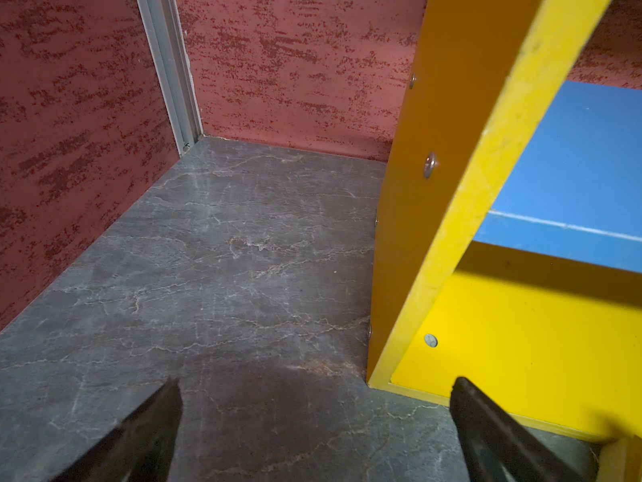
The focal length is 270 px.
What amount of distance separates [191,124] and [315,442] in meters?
0.441

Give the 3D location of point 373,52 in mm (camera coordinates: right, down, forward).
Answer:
(68, -231, 354)

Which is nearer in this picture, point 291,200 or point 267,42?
point 291,200

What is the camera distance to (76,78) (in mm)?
270

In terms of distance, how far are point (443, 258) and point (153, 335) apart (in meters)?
0.205

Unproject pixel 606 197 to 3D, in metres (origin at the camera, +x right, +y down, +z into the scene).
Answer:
(0.104, -0.015, 0.101)

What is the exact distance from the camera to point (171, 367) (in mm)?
185

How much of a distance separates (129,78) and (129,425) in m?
0.398

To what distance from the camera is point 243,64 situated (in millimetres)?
387

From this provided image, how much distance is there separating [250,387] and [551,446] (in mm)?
195

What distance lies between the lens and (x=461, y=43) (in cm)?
10.5

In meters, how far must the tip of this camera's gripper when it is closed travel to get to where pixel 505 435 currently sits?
0.055

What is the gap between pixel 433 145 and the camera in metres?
0.120

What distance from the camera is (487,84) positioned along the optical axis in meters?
0.074

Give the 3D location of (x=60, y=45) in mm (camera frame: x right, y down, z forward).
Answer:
(-246, -172, 249)

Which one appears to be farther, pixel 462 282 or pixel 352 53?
pixel 352 53

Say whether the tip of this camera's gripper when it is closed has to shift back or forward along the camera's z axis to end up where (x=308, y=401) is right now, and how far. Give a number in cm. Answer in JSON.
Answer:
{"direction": "forward", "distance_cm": 8.4}

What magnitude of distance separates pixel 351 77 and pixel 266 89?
127 mm

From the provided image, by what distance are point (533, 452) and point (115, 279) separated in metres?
0.280

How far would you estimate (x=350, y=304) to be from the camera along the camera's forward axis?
0.232 meters

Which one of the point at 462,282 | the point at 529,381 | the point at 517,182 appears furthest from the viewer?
the point at 462,282

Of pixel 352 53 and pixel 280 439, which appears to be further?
pixel 352 53

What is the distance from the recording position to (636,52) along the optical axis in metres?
0.315

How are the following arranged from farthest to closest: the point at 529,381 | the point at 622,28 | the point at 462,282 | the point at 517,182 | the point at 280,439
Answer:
the point at 622,28
the point at 462,282
the point at 529,381
the point at 280,439
the point at 517,182

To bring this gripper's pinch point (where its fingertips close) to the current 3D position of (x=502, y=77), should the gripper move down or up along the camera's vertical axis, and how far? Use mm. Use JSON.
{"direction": "up", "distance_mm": 87}

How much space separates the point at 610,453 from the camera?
169 mm

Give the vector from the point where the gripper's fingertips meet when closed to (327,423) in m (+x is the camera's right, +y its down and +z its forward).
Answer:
(0.006, 0.057, 0.076)
